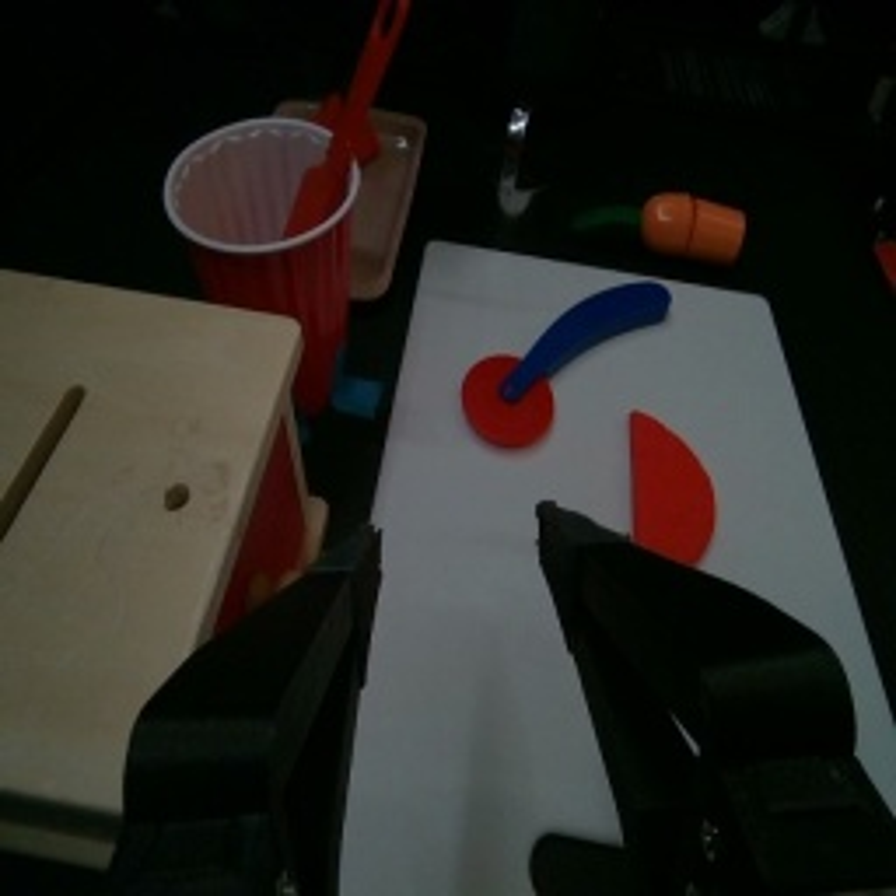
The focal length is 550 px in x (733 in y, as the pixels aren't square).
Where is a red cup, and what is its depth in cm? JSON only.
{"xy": [232, 190], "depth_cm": 32.1}
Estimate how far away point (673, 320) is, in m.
0.415
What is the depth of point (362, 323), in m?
0.395
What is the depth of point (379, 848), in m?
0.239
